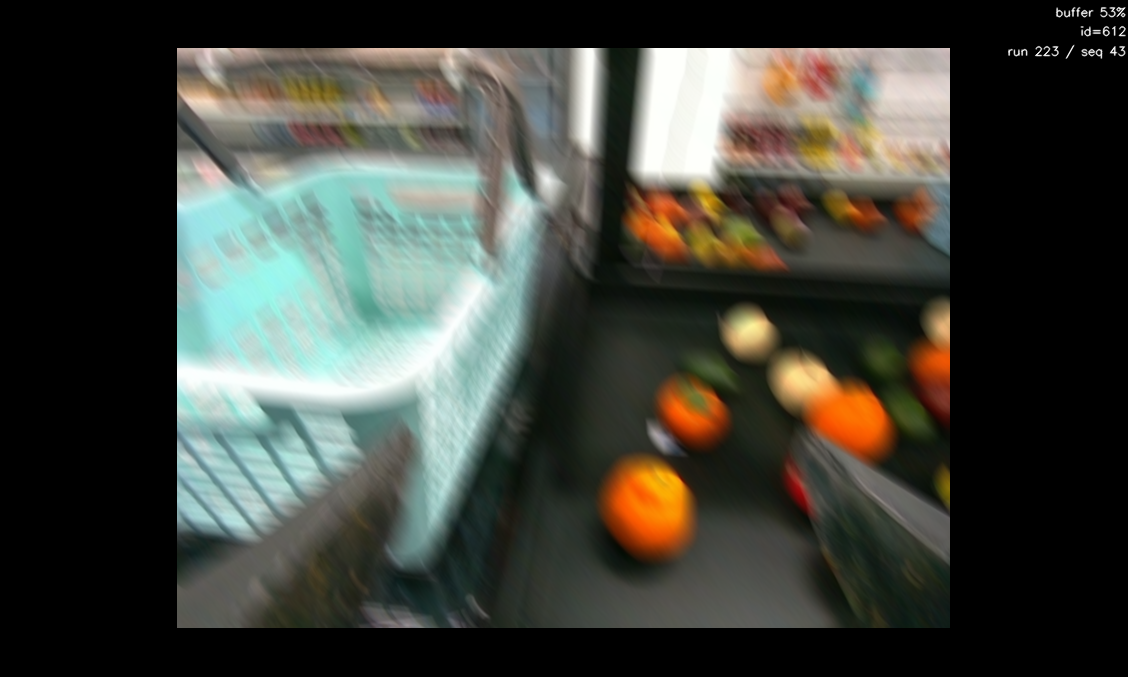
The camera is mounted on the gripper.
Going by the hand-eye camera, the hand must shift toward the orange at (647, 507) down.
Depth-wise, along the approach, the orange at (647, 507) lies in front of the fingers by 26.0 centimeters.
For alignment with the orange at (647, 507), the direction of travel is right.
